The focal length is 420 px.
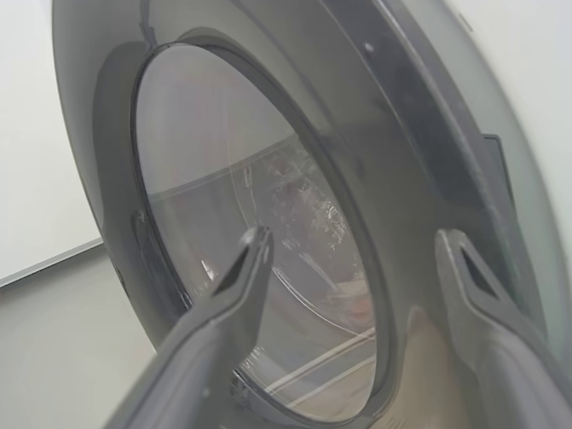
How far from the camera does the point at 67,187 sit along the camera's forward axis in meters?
1.09

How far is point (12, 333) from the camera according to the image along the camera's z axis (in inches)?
39.61

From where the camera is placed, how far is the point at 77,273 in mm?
1196

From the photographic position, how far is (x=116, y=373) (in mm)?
830

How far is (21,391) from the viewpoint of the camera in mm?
836

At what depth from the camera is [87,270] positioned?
3.945 ft

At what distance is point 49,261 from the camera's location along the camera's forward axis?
1.12 metres

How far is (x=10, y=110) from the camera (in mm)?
976

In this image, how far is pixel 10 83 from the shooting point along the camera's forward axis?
0.96 meters
